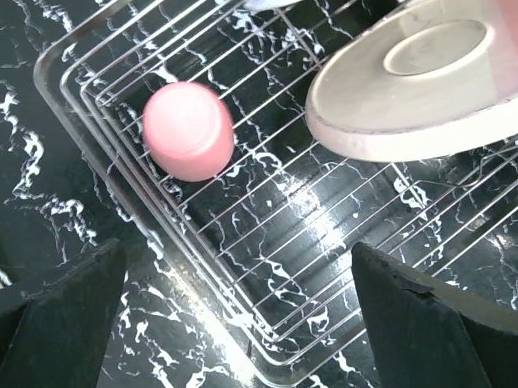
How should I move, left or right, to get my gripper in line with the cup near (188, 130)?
Left, as far as I can tell.

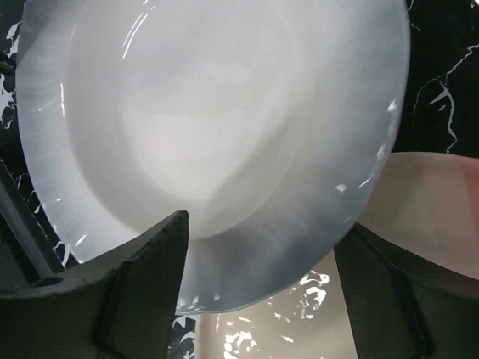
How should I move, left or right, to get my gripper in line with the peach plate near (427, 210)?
Right, as far as I can tell.

